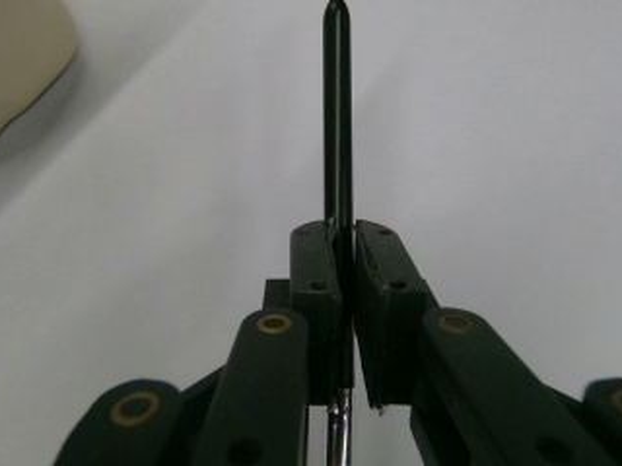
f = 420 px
### Distance of the spot at pixel (249, 230) from the lens?
(A) 2.4 inches (B) 6.0 inches (C) 1.5 inches (D) 3.8 inches
B

### How far away from the viewer does the spot at pixel (420, 301) sit?
(A) 1.6 inches (B) 2.9 inches
B

### depth check: the spot at pixel (477, 220) beyond the spot at pixel (483, 350)?
(A) No (B) Yes
B

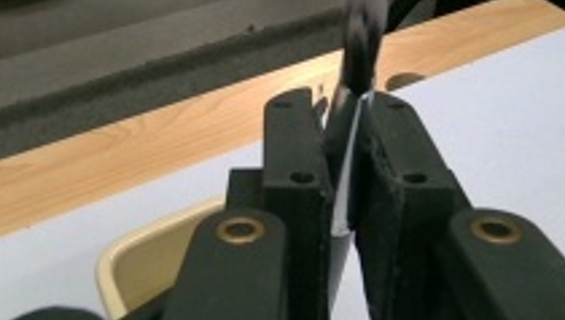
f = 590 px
### Distance of the spot at pixel (359, 203) from the lens?
(A) 6.2 inches (B) 10.1 inches (C) 3.8 inches (D) 16.4 inches
C

### How far away from the viewer does the spot at pixel (536, 181) sit?
(A) 69.0 inches (B) 17.3 inches (C) 34.5 inches
B

### depth check: the spot at pixel (55, 157) beyond the spot at pixel (92, 6)?
(A) No (B) Yes
A

